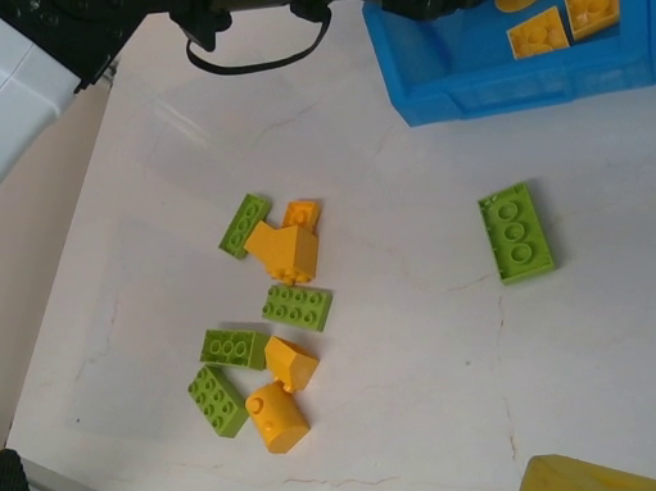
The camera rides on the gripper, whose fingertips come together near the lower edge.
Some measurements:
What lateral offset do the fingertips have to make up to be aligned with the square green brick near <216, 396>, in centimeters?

left: 4.5 centimeters

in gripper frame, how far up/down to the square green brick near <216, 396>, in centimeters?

down: 20.7 centimeters

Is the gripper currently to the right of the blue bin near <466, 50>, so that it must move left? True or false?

false

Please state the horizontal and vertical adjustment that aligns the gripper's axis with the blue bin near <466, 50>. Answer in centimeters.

right: 15.7 centimeters / up: 6.7 centimeters

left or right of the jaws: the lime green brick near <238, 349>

left

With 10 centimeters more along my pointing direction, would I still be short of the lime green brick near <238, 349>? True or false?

true

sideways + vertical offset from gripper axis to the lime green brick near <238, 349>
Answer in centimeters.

left: 2.6 centimeters / down: 17.0 centimeters

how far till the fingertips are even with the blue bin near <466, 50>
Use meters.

0.376 meters

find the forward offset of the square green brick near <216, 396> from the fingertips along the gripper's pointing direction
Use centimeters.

28.6 centimeters

